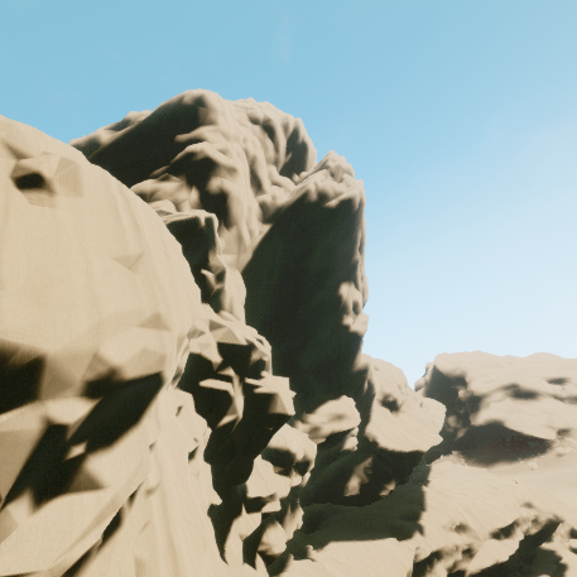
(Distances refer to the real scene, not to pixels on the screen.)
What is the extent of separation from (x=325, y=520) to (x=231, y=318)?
105 feet

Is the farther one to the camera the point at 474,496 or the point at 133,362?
the point at 474,496

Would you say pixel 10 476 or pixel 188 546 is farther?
pixel 188 546

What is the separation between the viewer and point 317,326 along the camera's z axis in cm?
3611

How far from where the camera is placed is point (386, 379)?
1946 inches

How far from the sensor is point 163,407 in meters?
9.45

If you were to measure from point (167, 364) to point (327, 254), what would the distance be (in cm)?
2898

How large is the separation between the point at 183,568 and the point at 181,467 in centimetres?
230

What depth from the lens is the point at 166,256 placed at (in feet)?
33.3

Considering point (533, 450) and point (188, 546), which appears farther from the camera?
point (533, 450)

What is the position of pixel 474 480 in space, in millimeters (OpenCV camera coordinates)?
(20398, 20803, 48095)

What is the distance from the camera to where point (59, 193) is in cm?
878

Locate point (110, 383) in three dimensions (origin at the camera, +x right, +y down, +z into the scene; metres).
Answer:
(-2.95, 1.52, 6.79)

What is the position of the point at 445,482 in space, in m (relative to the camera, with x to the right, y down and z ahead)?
(17.91, 21.97, 50.03)

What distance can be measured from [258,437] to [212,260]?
26.0 ft

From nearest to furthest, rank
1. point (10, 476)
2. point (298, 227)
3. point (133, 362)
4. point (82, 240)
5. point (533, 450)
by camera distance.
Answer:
point (10, 476) → point (133, 362) → point (82, 240) → point (298, 227) → point (533, 450)

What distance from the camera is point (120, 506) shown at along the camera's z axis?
6873 mm

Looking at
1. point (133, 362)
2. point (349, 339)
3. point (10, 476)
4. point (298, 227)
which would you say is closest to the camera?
point (10, 476)

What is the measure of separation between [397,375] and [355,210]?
2315 centimetres

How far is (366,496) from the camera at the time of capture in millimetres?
38817

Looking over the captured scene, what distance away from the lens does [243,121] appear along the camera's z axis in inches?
1260

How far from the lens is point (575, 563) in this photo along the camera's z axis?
42845 mm

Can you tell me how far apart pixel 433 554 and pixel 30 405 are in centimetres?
4022
